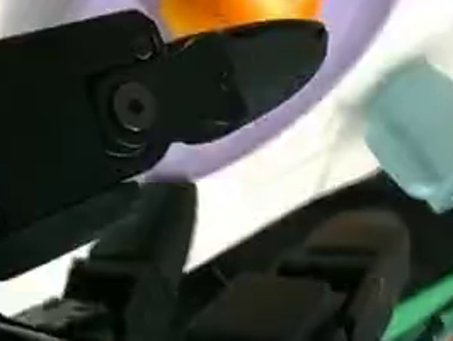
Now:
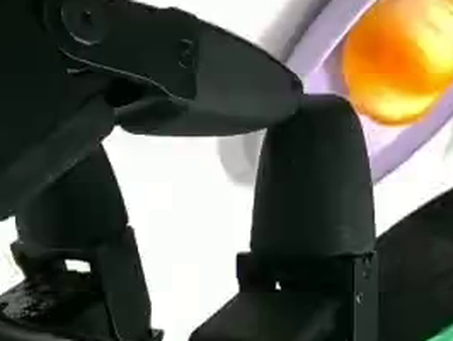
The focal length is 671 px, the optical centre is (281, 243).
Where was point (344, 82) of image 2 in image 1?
[170, 30]
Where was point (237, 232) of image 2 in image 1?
hidden
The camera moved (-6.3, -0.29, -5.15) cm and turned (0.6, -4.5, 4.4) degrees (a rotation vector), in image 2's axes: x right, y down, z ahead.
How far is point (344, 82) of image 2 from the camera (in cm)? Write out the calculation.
In image 1: (170, 30)
Lens distortion: small
With the camera's turn undone = (170, 30) rotated by (-0.6, 4.5, -4.4) degrees = (208, 47)
Shift in x = 208 - 344 = -136 px
Pixels from centre = 208 - 281 = -73 px
Depth = (focal length × move right - pixels from centre × move ahead) / shift = (671 × (-6.3) - (-73) × (-5.15)) / (-136) = (-4227.3 - 375.95) / (-136) = -4603.25 / (-136) = 33.8 cm
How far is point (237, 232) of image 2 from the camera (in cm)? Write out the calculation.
In image 1: hidden, so can't triangulate
Depth ≈ 42.2 cm
